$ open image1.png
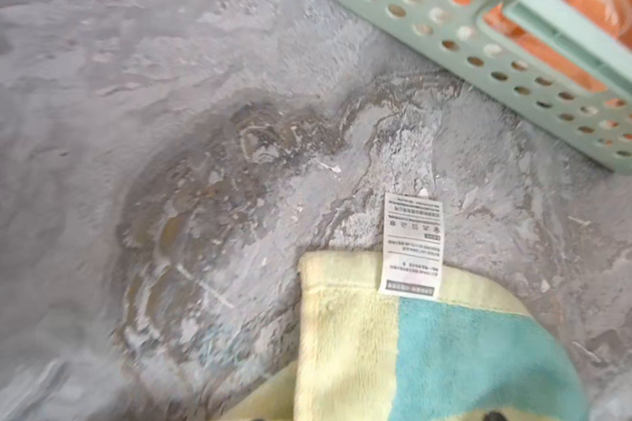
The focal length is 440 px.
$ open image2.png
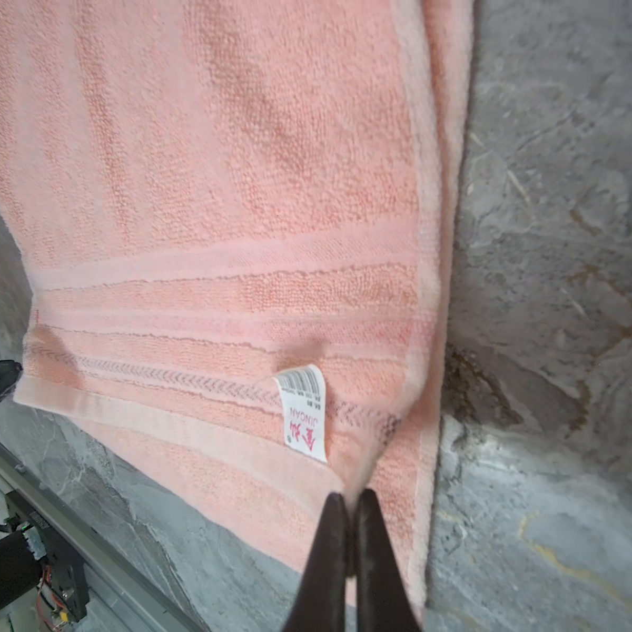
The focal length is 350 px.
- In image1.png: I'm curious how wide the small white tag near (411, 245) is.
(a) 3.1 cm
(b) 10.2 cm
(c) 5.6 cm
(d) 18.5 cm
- a
